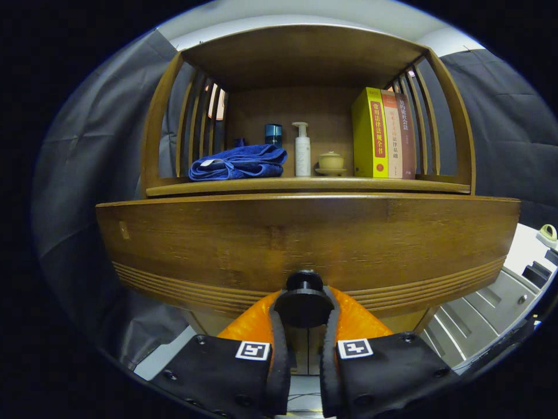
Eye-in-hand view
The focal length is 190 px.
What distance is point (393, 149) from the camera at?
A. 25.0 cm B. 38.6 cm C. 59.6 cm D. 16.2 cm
B
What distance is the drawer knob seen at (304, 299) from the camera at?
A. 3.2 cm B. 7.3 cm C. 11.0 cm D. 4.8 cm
C
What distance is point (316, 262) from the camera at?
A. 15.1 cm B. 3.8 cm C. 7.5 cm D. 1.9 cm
A
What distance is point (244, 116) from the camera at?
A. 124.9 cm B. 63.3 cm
B
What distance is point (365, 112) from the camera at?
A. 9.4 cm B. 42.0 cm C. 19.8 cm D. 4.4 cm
B
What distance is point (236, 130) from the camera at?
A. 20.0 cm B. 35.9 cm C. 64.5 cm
C
